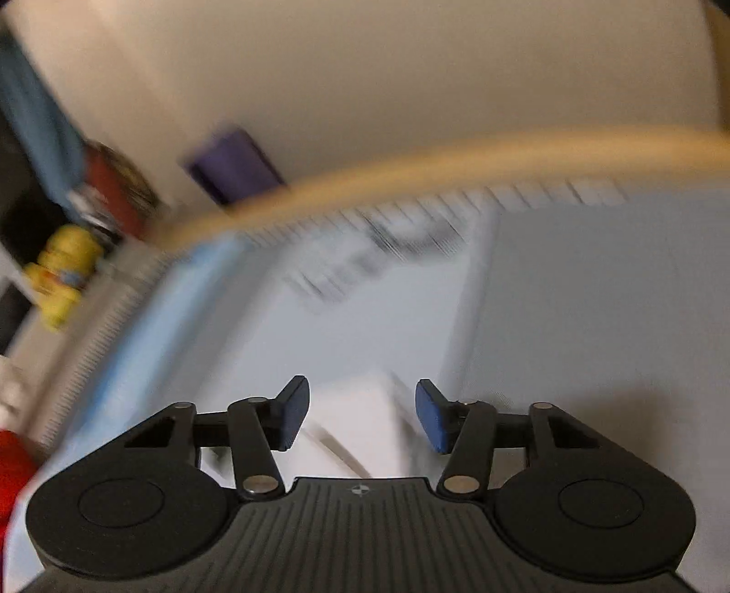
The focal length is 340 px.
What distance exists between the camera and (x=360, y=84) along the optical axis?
72.6cm

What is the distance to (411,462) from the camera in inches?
9.06

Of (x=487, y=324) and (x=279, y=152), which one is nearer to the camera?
(x=487, y=324)

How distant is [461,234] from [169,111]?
1.232 meters

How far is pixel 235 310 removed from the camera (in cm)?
52.8

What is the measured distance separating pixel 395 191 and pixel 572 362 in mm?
357

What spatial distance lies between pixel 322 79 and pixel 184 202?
716 mm

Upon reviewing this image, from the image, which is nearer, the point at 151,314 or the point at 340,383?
the point at 340,383

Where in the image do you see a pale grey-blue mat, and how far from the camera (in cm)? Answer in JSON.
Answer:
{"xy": [593, 297], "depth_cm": 23.3}

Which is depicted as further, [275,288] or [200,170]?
[200,170]

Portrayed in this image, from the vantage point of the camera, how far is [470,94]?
0.638 meters

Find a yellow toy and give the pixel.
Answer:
[63, 273]

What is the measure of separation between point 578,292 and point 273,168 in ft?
3.493

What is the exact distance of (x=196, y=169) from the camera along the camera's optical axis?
0.939m

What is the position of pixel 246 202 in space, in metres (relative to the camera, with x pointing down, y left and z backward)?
(-0.329, 0.370, -1.011)

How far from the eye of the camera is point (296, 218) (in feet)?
2.073

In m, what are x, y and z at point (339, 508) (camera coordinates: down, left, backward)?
(0.035, 0.004, -0.052)

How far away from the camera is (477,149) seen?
1.356 feet

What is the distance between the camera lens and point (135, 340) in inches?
27.07
